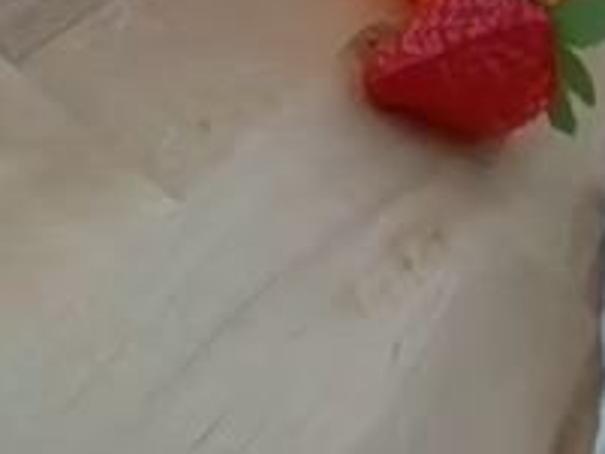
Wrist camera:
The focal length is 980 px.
Q1. Point to the strawberry, then give the depth in centimeters.
A1. column 492, row 58, 17.8 centimetres

Q2. Estimate depth: the spot at pixel column 239, row 299.
A2. 14.7 centimetres.

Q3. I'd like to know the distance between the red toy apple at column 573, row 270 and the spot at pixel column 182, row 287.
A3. I can't tell, because I don't see any red toy apple.

Q4. I want to know how far the spot at pixel column 164, row 278 is from the spot at pixel column 115, row 127.
A4. 2.7 centimetres.

